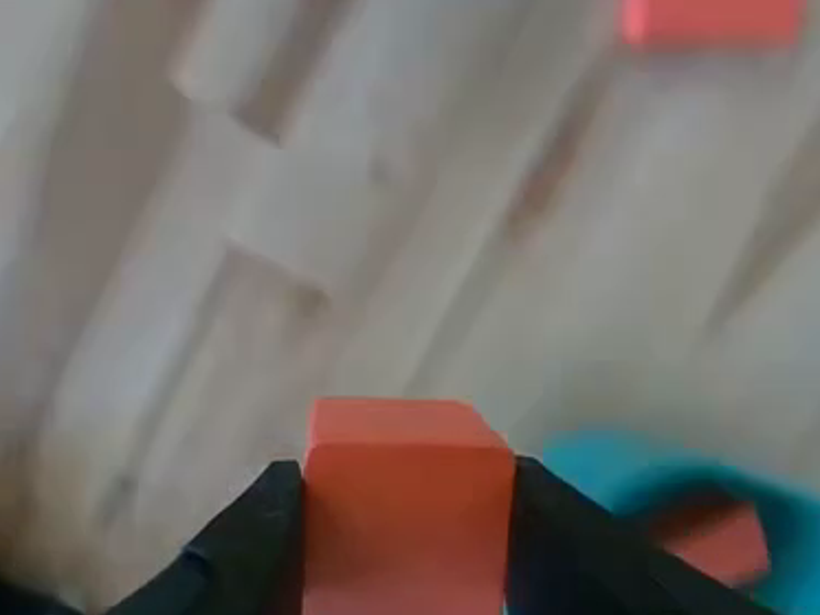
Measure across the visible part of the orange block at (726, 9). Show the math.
Actual span ~ 6.4 cm
Edges: (623, 9), (803, 9)
Apparent span = 803 - 623 = 180 px
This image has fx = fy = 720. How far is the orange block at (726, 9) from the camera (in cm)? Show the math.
Distance = focal length * actual span / apparent span = 720 * 6.4 / 180 = 25.6 cm
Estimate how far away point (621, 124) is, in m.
0.277
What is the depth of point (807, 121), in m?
0.284
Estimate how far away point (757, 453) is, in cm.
32.4
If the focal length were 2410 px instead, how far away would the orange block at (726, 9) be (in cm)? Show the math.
Distance = focal length * actual span / apparent span = 2410 * 6.4 / 180 = 85.7 cm
